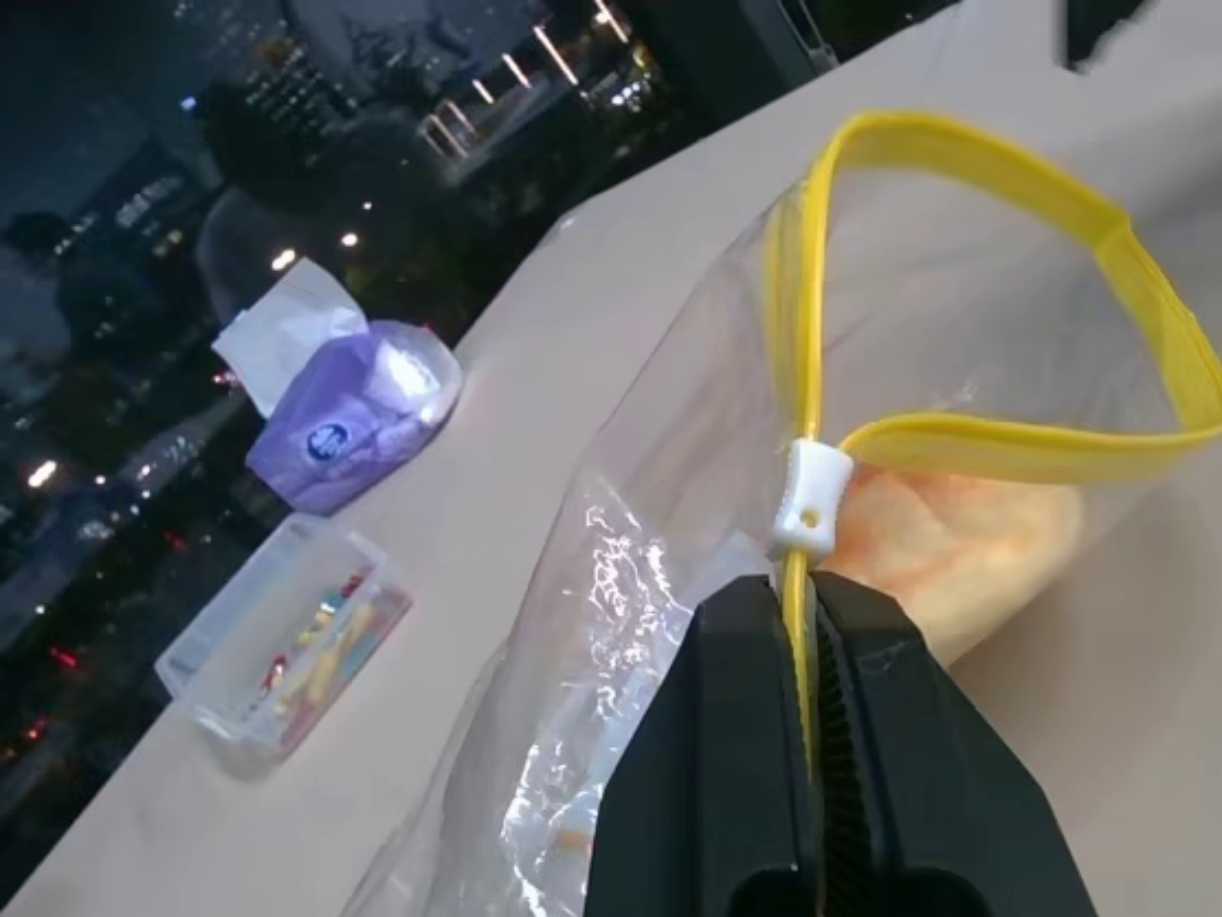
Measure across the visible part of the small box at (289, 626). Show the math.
Real span ≈ 11.6 cm
Opposite edges: (206, 727), (362, 540)
Span in the image = √((362 − 206)² + (727 − 540)²) = 244 px
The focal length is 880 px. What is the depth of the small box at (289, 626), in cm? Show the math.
Depth = focal length × real span / span in the image = 880 × 11.6 / 244 = 41.8 cm
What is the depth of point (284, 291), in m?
0.55
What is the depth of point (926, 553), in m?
0.15
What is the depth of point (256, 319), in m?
0.56
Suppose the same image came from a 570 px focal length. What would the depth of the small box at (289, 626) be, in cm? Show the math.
Depth = focal length × real span / span in the image = 570 × 11.6 / 244 = 27.1 cm
